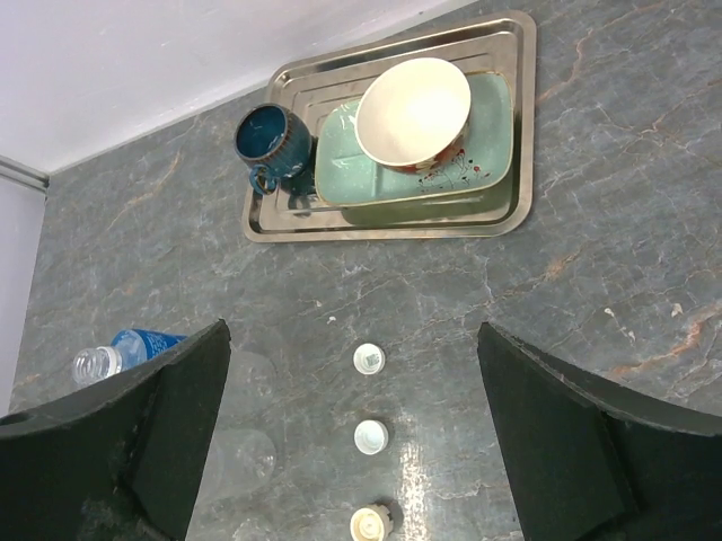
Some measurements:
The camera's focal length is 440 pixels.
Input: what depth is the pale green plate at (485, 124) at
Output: Estimated at 444 mm.
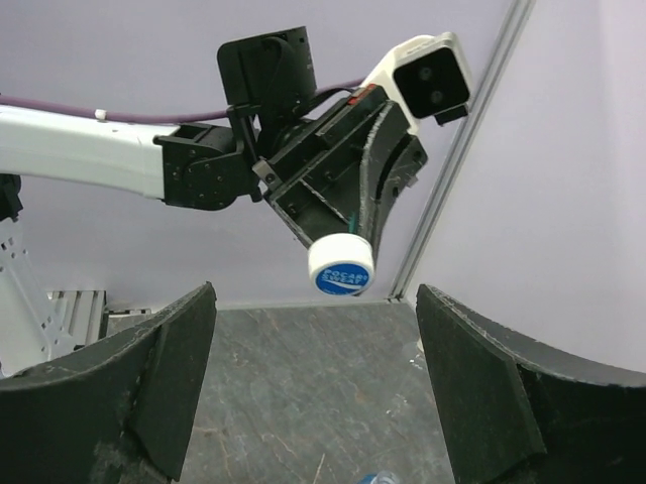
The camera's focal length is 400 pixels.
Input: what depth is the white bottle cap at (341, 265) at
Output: Estimated at 170 mm.
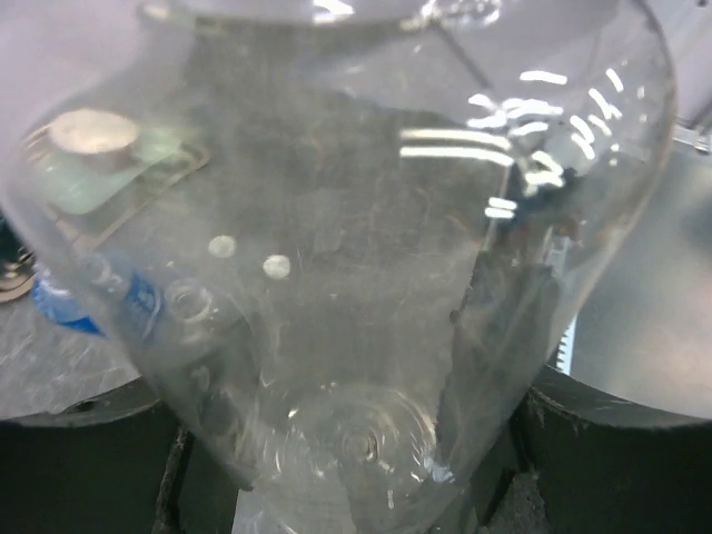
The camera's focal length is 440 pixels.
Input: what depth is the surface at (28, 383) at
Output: Estimated at 435 mm.
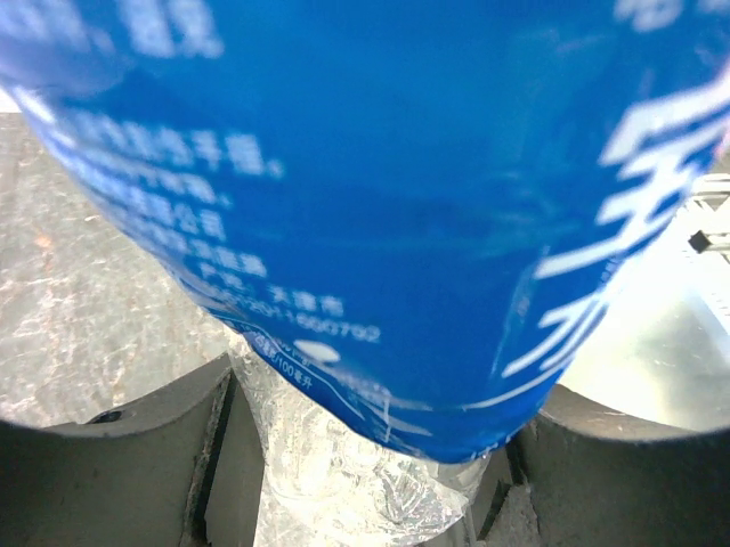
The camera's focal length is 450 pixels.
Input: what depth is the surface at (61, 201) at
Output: Estimated at 579 mm.
